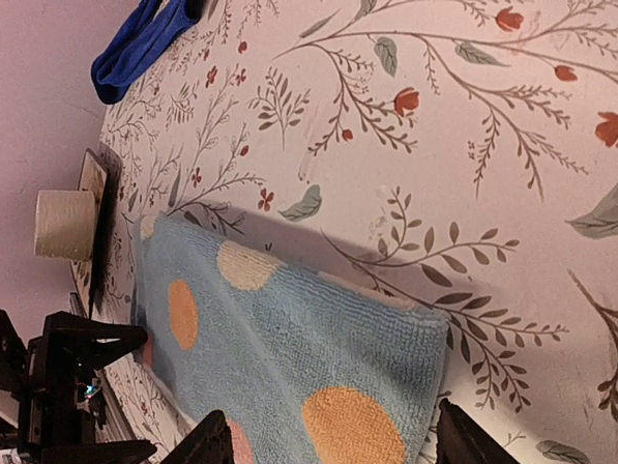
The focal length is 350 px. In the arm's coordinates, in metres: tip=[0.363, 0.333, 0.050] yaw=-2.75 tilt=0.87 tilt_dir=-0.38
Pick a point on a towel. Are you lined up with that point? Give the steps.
Towel: at (320, 367)
Spot straight below the gripper: (378, 405)
Error right in the image ~ -0.025 m
Error up in the image ~ 0.011 m
Image right, in the arm's axes = (cos(yaw), sin(yaw)) = (cos(-2.75), sin(-2.75)) = (-0.924, -0.382)
Image up, in the arm's axes = (-sin(yaw), cos(yaw)) = (0.382, -0.924)
Move = error right * image right + error up * image up = -0.025 * (-0.924, -0.382) + 0.011 * (0.382, -0.924) = (0.027, -0.001) m
New position = tip + move = (0.363, 0.333) + (0.027, -0.001) = (0.390, 0.332) m
Length of the move = sqrt(0.027**2 + (-0.001)**2) = 0.027 m
Lined up (within 0.02 m)? 0.027 >= 0.02, so no
